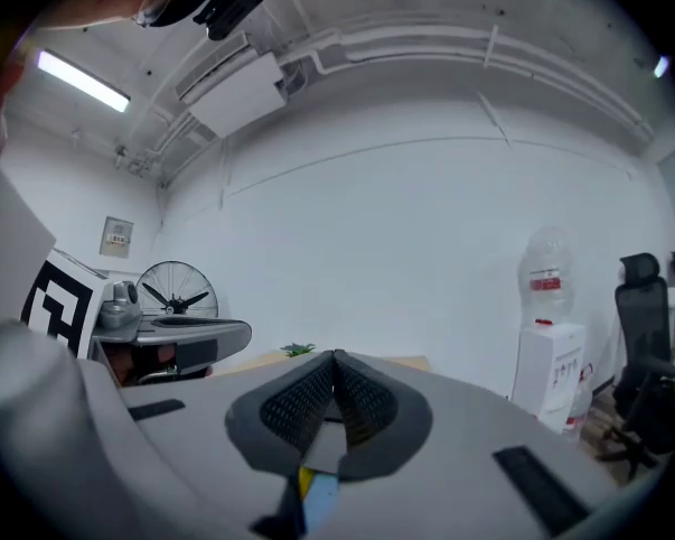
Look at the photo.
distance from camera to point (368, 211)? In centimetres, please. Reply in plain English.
Relative to the camera, point (368, 211) sits at a depth of 100.7 cm.

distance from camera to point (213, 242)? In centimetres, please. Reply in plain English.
Relative to the camera, point (213, 242) sits at a depth of 141.1 cm.

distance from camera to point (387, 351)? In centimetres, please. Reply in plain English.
Relative to the camera, point (387, 351) sits at a depth of 88.7 cm.

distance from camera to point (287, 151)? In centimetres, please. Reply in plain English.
Relative to the camera, point (287, 151) sits at a depth of 127.1 cm.

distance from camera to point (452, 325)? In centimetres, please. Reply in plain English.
Relative to the camera, point (452, 325) sits at a depth of 80.1 cm.

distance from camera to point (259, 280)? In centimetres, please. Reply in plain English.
Relative to the camera, point (259, 280) sits at a depth of 118.7 cm.

